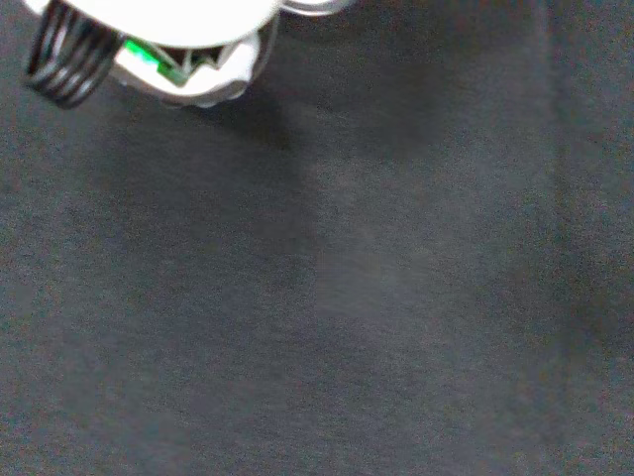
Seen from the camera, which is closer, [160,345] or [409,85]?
[160,345]

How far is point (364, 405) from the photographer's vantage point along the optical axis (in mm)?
100

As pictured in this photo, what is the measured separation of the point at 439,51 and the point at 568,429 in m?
0.084

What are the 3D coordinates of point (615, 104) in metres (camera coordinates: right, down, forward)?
(0.069, -0.031, 0.142)

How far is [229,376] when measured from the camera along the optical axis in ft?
0.322

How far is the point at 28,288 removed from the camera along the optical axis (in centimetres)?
9.8

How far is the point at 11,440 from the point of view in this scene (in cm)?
8.8

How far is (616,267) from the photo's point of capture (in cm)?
12.3

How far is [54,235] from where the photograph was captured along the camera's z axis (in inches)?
4.03

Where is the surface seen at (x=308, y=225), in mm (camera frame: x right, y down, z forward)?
(-2, -2, 113)

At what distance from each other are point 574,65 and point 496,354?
0.077 metres

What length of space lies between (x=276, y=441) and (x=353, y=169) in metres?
0.054

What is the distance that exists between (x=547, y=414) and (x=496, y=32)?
89 millimetres

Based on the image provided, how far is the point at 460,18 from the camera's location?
14.5 centimetres

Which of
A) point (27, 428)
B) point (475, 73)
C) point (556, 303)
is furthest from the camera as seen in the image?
point (475, 73)

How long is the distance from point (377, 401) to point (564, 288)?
0.147ft

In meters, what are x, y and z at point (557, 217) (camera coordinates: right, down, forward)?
(0.049, -0.004, 0.125)

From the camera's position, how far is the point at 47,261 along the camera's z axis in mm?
100

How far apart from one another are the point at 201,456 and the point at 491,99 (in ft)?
0.313

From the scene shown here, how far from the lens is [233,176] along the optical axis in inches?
4.49

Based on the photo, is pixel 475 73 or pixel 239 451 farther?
pixel 475 73

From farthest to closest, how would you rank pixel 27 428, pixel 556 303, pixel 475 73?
pixel 475 73 > pixel 556 303 > pixel 27 428
